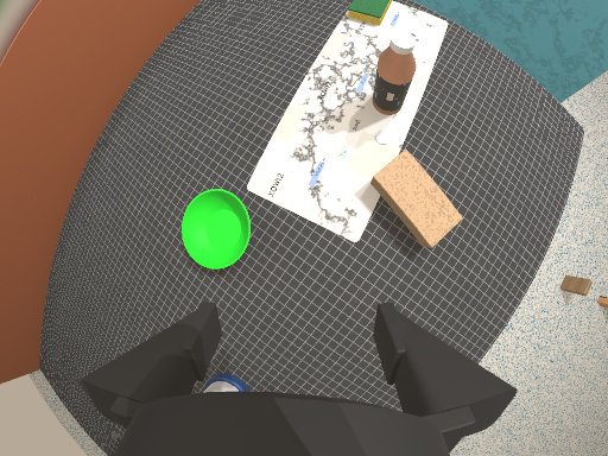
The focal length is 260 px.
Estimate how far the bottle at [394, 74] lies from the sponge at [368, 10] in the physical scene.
9.9 inches
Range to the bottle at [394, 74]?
11.2 inches
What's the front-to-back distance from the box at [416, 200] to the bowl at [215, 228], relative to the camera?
3.8 inches
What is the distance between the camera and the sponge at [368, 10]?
15.1 inches
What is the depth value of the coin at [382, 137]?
15.8 inches
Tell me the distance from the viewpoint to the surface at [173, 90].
18.8 inches
